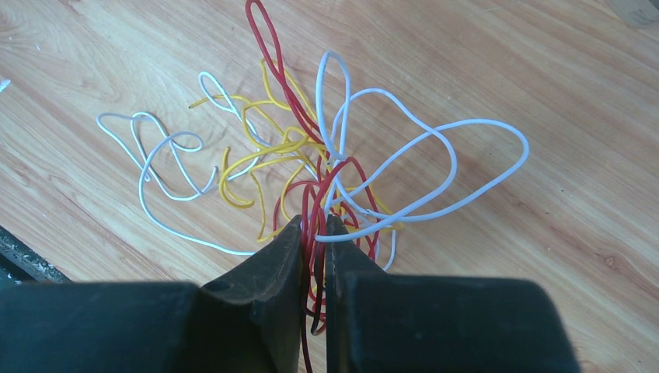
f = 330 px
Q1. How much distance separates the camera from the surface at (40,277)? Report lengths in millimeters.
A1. 310 millimeters or so.

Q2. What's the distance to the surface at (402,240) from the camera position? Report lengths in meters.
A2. Around 0.200 meters.

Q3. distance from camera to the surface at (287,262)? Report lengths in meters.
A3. Maybe 0.093 meters.

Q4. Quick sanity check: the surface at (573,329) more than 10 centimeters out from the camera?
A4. yes

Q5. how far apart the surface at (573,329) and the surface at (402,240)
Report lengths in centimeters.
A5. It comes to 10.7 centimeters.

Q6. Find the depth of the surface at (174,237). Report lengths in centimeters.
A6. I'd estimate 24.2 centimeters.

